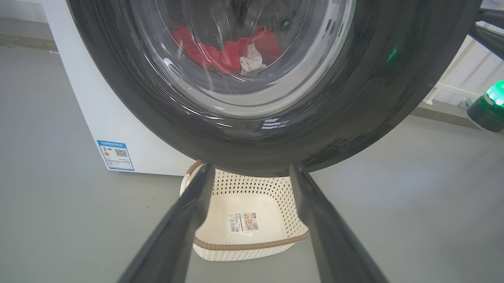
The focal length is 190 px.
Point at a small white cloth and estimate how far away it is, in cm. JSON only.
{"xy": [252, 66], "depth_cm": 42.9}
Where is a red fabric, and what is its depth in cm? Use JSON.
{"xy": [223, 59], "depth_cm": 41.7}
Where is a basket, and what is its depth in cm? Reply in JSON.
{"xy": [256, 197], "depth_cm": 55.0}
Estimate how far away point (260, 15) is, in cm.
38.4
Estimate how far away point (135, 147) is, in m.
0.46
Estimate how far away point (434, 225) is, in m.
0.59
